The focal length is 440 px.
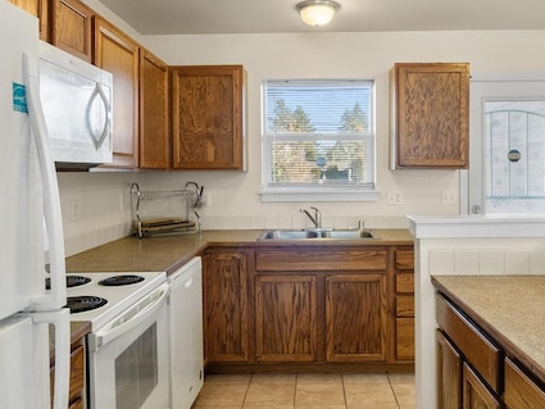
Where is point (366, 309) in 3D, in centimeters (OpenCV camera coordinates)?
(63, 70, 297)

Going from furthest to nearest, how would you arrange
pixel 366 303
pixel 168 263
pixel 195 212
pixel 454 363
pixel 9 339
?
pixel 195 212 > pixel 366 303 > pixel 168 263 > pixel 454 363 > pixel 9 339

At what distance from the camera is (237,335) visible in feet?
10.0

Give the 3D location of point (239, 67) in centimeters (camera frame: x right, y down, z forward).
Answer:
(-24, -101, 322)

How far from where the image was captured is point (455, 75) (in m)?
3.05

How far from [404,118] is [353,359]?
1.72 metres

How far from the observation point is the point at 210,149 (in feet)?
10.7

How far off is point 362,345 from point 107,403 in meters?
1.87

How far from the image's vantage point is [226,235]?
3.32 meters

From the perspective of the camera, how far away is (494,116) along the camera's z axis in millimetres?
3386

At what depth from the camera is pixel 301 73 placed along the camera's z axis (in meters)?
3.49

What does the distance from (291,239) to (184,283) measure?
0.96 metres

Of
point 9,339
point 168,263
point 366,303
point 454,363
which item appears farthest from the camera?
point 366,303

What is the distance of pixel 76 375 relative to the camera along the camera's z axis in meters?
1.37

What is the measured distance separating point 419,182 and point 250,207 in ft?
4.51

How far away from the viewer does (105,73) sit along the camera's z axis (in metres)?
1.89

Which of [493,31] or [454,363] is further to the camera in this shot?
[493,31]

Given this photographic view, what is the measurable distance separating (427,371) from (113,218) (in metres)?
2.27

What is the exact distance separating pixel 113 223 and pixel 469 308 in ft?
8.17

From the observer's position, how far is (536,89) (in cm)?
329

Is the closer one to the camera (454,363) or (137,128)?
(454,363)

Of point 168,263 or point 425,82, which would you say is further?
point 425,82

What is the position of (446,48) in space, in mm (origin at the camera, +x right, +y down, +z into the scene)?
(1401, -1258, 3366)
